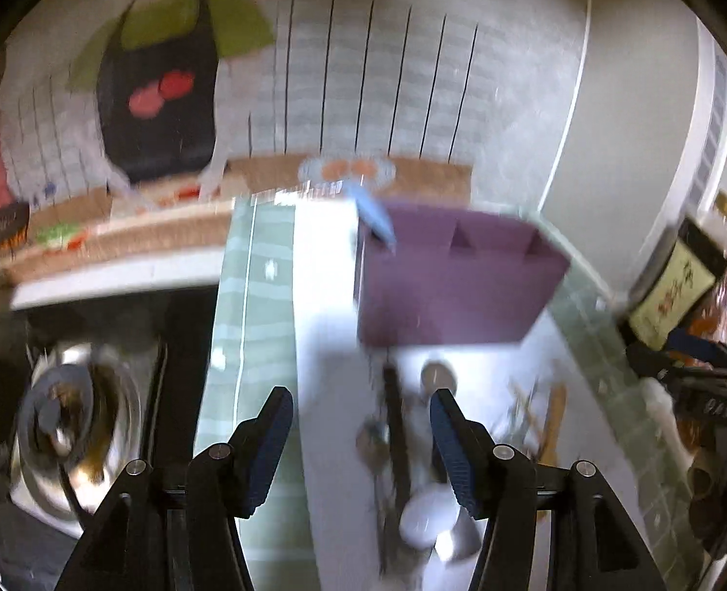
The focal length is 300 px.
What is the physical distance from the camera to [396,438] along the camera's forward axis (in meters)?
0.205

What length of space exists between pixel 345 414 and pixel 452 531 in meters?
0.122

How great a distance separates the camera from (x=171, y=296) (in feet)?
0.925

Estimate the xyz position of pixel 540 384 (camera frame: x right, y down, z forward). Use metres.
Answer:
(0.177, 0.085, 0.251)

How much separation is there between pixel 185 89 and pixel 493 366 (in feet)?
1.420

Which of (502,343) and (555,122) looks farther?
(555,122)

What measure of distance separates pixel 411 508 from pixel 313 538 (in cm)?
7.0

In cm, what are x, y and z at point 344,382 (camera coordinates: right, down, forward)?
(-1.6, 7.1, 23.7)

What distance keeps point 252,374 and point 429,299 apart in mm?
154

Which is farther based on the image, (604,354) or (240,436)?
(604,354)

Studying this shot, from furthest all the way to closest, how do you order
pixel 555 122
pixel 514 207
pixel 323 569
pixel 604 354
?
pixel 514 207
pixel 555 122
pixel 604 354
pixel 323 569

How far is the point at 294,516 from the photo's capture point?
6.02 inches

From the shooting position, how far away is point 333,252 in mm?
339

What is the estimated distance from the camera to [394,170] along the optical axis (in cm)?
34.8

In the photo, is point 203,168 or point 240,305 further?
point 203,168

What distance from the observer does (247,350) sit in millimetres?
244

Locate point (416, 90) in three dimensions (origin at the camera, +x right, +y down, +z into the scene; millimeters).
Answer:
(60, -235, 278)

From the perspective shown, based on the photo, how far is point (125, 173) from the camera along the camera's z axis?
0.861ft

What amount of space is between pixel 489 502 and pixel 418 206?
0.238 metres

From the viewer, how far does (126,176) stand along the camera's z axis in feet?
0.869

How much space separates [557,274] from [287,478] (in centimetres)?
26.7

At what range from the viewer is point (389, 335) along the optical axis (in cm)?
25.0

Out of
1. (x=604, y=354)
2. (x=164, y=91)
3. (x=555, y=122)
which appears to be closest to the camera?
(x=164, y=91)
